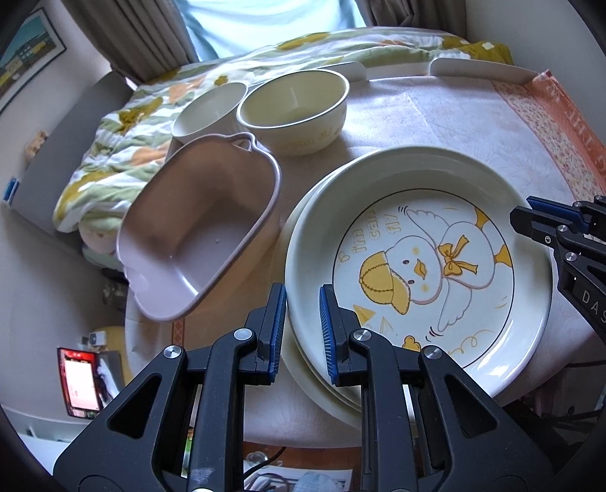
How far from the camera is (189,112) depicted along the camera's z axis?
0.275 m

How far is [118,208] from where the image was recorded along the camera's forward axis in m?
0.494

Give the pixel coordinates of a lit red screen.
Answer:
(79, 378)

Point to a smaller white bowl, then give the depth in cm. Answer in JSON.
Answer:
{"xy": [208, 110], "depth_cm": 28.8}

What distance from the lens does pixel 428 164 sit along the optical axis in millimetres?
151

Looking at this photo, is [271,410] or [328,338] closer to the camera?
[328,338]

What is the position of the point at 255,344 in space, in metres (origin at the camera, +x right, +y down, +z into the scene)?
(-0.017, 0.040, 0.074)

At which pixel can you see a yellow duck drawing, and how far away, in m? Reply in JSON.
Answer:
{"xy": [416, 265], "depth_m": 0.139}

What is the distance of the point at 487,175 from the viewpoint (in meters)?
0.127

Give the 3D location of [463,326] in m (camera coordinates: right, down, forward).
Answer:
(0.100, 0.060, 0.112)

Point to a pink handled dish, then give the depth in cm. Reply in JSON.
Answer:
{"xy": [197, 226], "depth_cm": 22.9}

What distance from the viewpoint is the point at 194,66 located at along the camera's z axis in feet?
3.443

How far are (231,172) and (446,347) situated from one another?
0.226 metres

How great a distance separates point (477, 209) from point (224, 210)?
0.229 metres

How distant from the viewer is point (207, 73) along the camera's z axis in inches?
35.33

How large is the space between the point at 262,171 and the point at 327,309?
12.0cm

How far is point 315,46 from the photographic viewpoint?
0.767m

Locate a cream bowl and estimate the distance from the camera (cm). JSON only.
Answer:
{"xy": [295, 110], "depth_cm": 25.4}

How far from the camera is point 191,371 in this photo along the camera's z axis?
62 millimetres

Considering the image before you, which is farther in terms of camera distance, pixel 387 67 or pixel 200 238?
pixel 387 67

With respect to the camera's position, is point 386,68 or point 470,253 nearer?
point 470,253

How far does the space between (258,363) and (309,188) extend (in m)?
0.171
